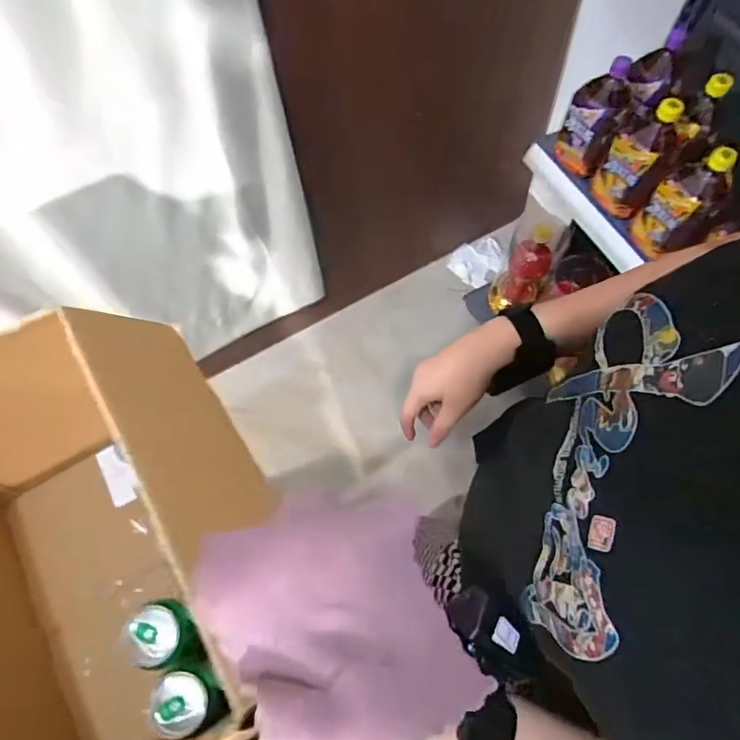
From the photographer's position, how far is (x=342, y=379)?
1.518m

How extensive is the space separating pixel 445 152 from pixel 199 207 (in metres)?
0.900

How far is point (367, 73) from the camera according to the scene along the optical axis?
121.6 centimetres

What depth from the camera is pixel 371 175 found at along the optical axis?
1.492m

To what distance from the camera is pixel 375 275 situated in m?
1.597

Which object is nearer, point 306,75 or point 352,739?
point 352,739

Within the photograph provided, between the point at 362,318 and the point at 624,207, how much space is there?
0.851m

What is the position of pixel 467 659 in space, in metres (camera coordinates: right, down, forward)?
(0.059, 0.177, 0.305)

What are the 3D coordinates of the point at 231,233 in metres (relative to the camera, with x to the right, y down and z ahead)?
(-0.309, -0.305, 1.116)

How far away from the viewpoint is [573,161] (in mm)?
882

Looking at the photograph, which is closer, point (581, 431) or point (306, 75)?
point (581, 431)

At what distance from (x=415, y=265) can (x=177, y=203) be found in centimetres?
82.5

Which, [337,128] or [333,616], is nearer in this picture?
[333,616]

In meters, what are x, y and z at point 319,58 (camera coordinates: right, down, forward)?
(-0.112, -0.695, 1.115)

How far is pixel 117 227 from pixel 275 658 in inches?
35.66

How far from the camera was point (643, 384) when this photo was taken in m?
0.260

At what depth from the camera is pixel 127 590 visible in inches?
24.16

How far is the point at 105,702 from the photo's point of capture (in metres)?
0.568

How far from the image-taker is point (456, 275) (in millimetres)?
1574

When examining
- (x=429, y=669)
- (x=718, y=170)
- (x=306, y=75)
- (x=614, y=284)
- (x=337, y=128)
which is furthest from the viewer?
(x=337, y=128)

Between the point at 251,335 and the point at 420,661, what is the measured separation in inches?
47.24

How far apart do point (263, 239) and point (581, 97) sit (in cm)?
70.6

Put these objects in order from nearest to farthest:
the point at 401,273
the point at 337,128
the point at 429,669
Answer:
the point at 429,669 → the point at 337,128 → the point at 401,273
